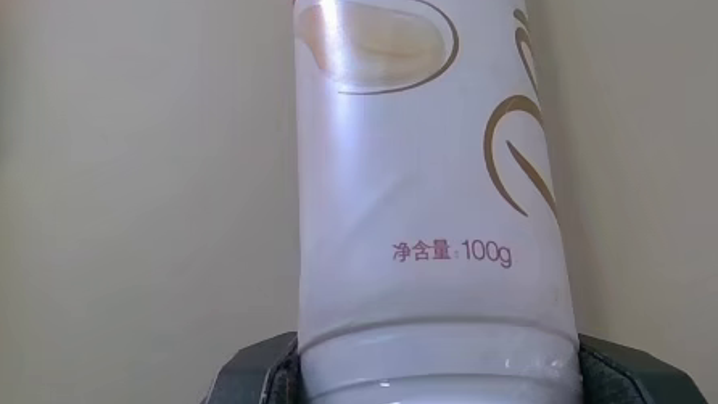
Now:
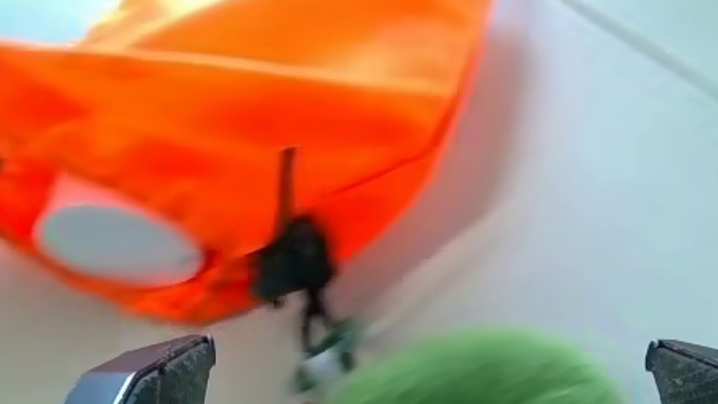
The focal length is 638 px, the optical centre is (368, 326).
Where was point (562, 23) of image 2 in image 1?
out of view
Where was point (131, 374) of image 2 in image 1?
on the gripper
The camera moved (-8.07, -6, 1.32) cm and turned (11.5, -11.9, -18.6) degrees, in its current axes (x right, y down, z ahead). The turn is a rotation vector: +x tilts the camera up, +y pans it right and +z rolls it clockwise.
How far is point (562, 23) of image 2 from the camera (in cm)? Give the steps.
In image 1: out of view, so can't triangulate
Depth by eye ≈ 25.3 cm
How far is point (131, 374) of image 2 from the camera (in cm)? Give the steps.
In image 1: it moves with the camera, so can't triangulate
Depth by eye ≈ 7.6 cm
